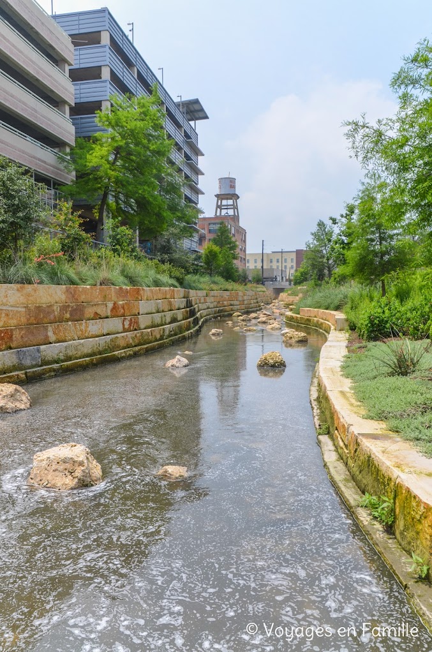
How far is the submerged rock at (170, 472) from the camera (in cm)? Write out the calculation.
Endpoints: (157, 472), (187, 474)
Physical span ≈ 25.0 cm
Apparent span = √((187 − 157)² + (474 − 472)²) = 30 px
Focal length ≈ 440 px
Distance = focal length × physical span / apparent span = 440 × 25.0 / 30 = 366.7 cm
